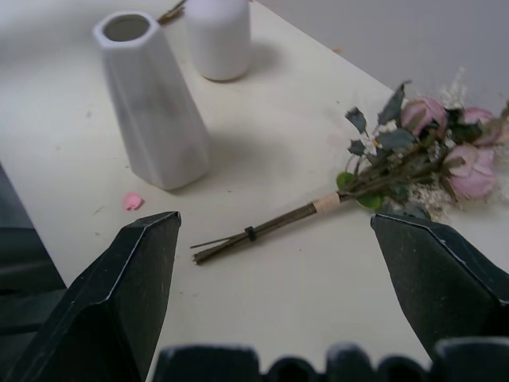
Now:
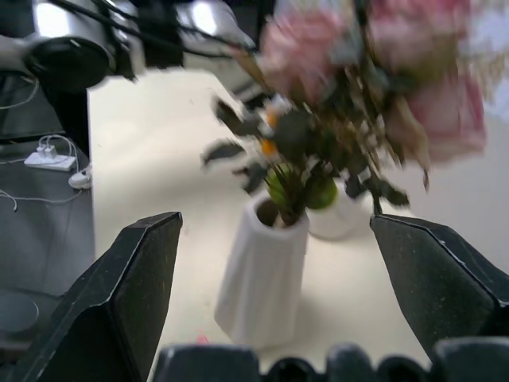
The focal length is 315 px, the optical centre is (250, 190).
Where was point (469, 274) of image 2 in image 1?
on the gripper
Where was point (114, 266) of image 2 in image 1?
on the gripper
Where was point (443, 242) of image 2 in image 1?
on the gripper
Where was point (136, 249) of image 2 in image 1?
on the gripper
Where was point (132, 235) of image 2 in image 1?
on the gripper
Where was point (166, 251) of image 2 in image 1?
on the gripper
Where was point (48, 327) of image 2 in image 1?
on the gripper
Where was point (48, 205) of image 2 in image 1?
out of view
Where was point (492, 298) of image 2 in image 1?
on the gripper
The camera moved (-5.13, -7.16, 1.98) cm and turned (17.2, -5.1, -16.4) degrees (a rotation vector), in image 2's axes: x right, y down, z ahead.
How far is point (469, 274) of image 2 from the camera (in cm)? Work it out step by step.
Same point in image 1: it moves with the camera, so can't triangulate
Depth by eye ≈ 6.3 cm
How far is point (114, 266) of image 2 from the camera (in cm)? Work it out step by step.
Same point in image 1: it moves with the camera, so can't triangulate
Depth by eye ≈ 6.5 cm
